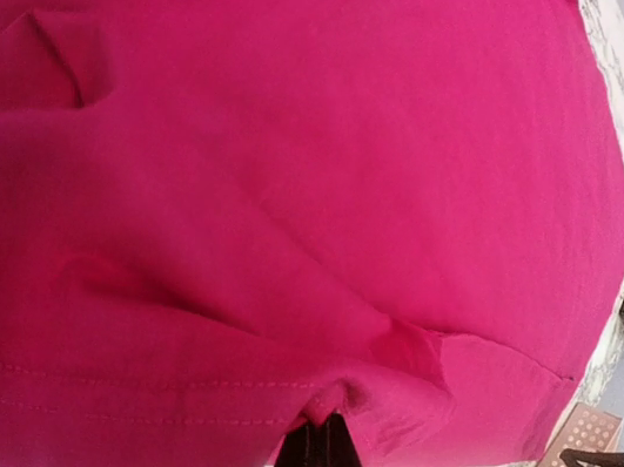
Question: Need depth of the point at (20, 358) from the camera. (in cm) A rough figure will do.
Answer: The camera is 9 centimeters from the point at (20, 358).

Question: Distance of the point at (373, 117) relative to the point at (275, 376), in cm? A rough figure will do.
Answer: Somewhere around 10 centimeters.

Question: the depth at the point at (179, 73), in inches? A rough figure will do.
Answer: 4 inches or so.

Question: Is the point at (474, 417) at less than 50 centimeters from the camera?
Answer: Yes

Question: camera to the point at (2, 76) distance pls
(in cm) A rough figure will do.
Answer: Its depth is about 8 centimeters.

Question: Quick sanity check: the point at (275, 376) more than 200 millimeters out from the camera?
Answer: No

